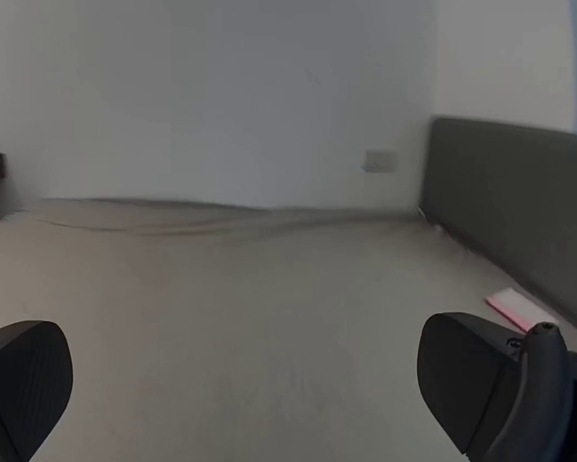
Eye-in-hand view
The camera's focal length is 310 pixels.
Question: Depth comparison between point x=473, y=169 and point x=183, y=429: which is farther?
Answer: point x=473, y=169

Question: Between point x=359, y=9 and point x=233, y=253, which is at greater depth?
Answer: point x=359, y=9

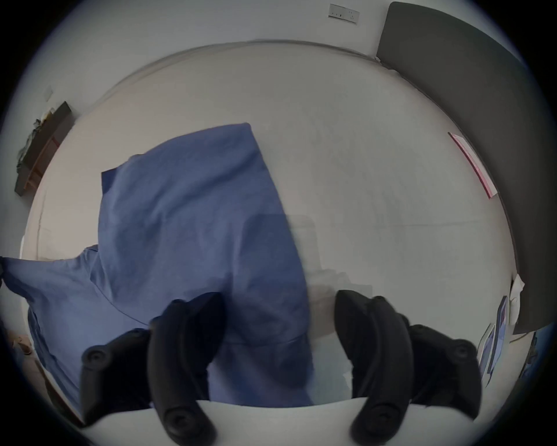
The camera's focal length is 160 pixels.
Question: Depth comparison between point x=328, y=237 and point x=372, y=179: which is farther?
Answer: point x=372, y=179

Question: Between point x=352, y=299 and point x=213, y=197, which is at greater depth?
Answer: point x=213, y=197

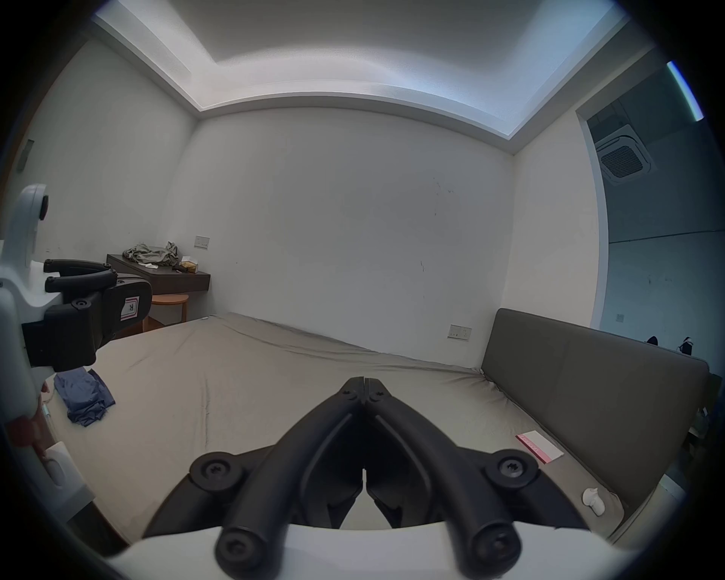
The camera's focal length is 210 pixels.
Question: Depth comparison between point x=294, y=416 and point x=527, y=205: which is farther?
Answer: point x=527, y=205

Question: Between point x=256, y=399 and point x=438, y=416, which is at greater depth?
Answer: point x=438, y=416

